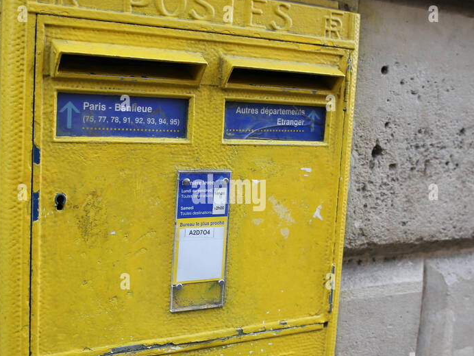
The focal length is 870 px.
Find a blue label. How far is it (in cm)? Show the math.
Position in the image: (120, 116)
Opposite edges: (56, 114), (188, 119)
Span in pixels = √((188 − 56)² + (119 − 114)²) = 132 px
Actual span ≈ 16.9 cm
Depth = focal length × actual span ÷ span in pixels = 870 × 16.9 ÷ 132 = 111.4 cm
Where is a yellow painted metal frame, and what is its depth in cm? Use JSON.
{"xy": [18, 191], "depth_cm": 108.3}
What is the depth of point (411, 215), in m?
1.534
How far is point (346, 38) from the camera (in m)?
1.285
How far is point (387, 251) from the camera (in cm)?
155.1
